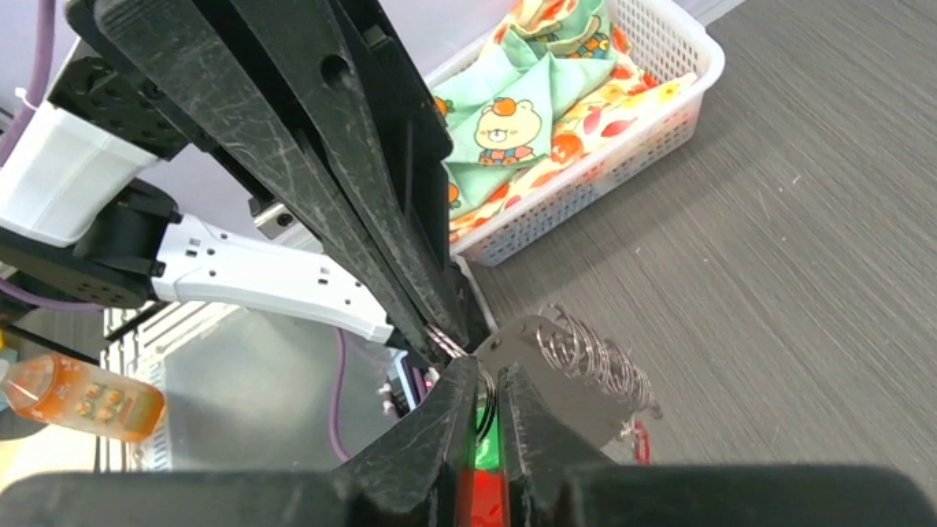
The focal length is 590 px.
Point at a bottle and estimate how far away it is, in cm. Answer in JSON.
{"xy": [66, 393], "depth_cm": 68.1}
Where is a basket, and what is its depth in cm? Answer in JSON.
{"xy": [676, 49], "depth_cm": 61.2}
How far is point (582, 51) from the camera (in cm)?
69.2
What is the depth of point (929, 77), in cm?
56.8
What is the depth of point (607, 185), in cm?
63.4
